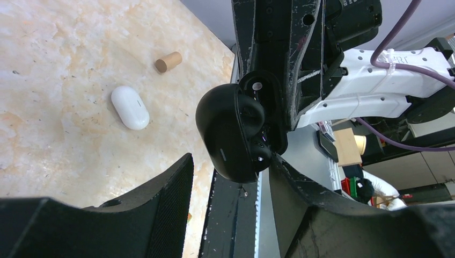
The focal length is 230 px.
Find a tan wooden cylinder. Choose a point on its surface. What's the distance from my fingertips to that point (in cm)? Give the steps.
Where the fingertips would meet: pixel (231, 159), depth ≈ 14.9 cm
Tan wooden cylinder: pixel (169, 61), depth ≈ 41.2 cm
Forward = object depth − fingertip depth = 41.2 − 14.9 = 26.3 cm
Right of the fingertips ≈ -11.0 cm
Down from the fingertips ≈ -13.9 cm
Straight-line distance = √(forward² + right² + down²) = √(26.3² + (-11.0)² + (-13.9)²) = 31.7 cm
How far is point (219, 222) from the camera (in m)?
0.39
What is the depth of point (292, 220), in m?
0.09
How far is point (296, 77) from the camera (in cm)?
14.7
